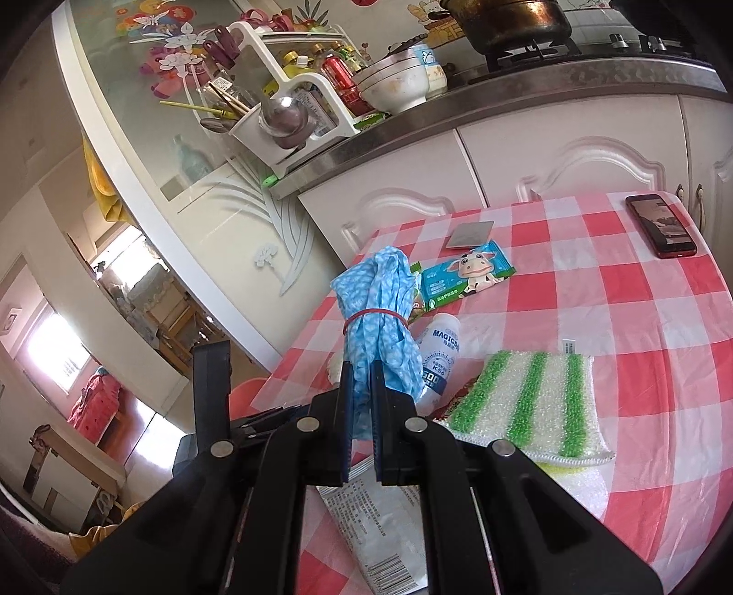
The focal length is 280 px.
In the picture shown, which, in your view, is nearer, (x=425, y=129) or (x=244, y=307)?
(x=425, y=129)

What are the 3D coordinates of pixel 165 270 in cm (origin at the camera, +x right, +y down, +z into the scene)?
(-161.1, -22.8, 187.3)

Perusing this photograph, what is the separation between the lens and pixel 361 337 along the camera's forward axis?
0.415 feet

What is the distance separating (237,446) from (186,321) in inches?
101.19

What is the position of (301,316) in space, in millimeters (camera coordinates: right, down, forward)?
(-165, 48, 749)

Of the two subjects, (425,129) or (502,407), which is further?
(425,129)

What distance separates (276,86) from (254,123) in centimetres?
10.1

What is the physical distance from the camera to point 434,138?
1.304 ft

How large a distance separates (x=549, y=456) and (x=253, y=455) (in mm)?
121

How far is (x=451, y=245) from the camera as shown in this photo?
0.389m

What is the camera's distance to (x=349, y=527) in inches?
6.44

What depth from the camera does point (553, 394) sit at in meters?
0.132

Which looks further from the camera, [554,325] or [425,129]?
[425,129]

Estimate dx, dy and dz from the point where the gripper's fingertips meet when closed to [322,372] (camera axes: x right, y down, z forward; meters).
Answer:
(-0.053, 0.059, 0.223)

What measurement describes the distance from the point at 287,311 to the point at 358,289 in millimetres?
600

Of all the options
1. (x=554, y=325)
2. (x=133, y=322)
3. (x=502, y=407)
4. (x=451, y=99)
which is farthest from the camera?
(x=133, y=322)

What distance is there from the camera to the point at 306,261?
759 millimetres

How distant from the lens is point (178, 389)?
6.635 feet

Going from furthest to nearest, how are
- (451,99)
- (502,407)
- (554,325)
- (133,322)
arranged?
(133,322), (451,99), (554,325), (502,407)

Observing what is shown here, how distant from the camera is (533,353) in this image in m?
0.194

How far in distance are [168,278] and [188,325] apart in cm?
51.4

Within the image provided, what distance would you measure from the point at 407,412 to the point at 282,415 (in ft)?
0.697

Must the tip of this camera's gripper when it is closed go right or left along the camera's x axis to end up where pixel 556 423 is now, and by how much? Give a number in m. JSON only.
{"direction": "right", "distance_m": 0.097}

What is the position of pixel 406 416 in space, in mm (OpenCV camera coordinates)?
(14, 38, 84)

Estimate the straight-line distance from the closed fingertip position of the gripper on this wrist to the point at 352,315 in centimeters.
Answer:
3.0

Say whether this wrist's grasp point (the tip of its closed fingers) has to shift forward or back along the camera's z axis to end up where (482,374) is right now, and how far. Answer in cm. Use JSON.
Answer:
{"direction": "forward", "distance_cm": 5.5}

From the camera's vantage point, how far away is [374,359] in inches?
4.66
